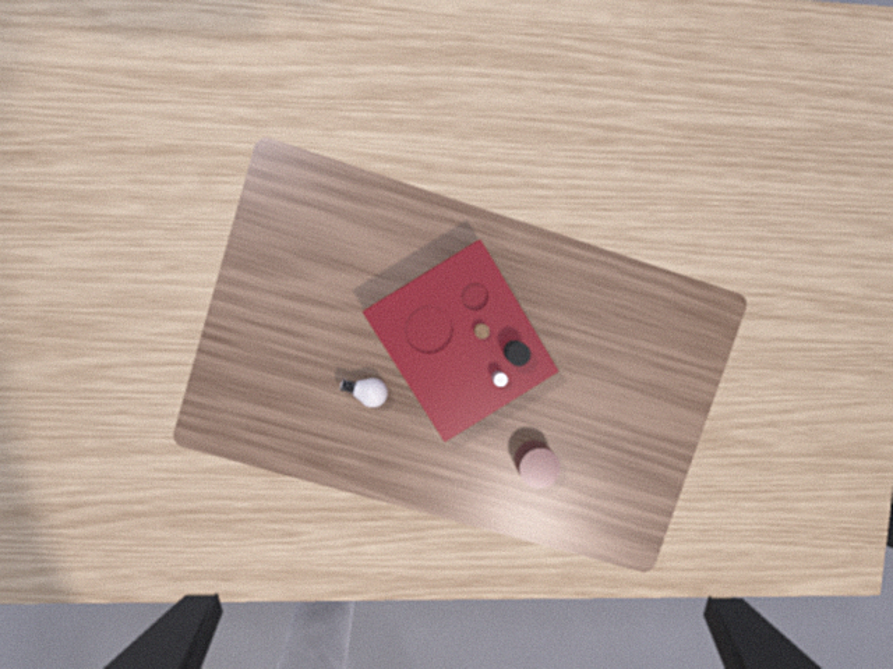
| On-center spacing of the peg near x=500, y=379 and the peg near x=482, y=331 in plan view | 3.9 centimetres |
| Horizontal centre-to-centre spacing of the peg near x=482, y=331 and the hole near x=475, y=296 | 2.7 centimetres |
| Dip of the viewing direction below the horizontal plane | 82° |
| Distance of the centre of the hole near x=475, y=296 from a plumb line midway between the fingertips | 6.7 centimetres |
